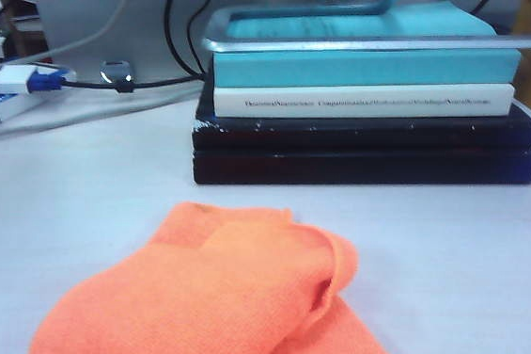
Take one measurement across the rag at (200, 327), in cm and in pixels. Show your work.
Actual size ≈ 17.1 cm
Endpoints: (39, 327), (365, 327)
Apparent size = 365 − 39 = 326 px
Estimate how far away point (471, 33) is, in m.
0.378
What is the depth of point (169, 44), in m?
0.539
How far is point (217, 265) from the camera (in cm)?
23.0
